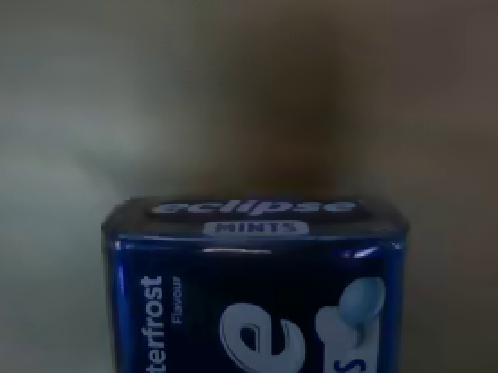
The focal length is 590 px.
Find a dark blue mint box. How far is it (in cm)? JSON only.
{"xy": [257, 280], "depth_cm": 7.1}
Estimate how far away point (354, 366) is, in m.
0.074
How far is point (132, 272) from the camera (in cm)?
7.2
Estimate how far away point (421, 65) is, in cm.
15.8
